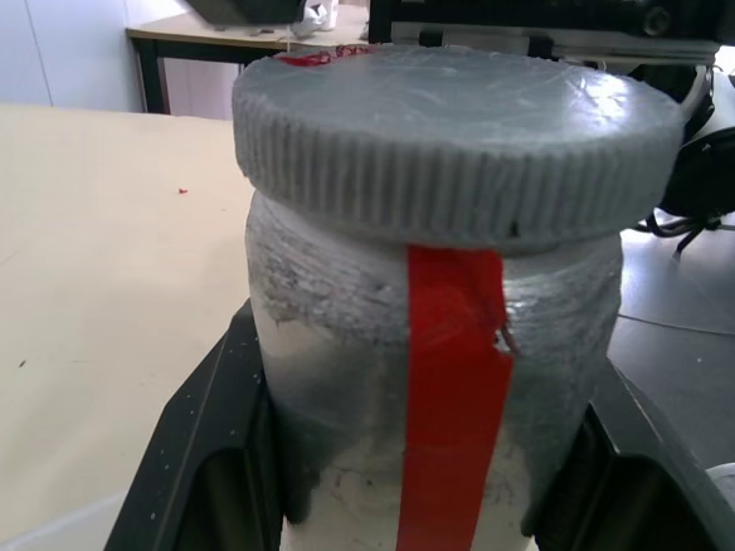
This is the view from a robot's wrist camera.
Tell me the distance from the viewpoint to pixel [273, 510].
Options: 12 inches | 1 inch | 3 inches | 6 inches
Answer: 3 inches
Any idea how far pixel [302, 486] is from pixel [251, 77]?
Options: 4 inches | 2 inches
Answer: 2 inches
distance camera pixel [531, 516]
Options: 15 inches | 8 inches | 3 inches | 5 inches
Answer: 3 inches
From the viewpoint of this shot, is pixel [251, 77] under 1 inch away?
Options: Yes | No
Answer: No
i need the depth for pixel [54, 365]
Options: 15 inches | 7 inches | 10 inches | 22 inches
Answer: 10 inches
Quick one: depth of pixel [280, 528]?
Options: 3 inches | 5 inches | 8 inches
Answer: 3 inches
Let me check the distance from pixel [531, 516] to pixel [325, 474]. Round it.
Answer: 1 inch
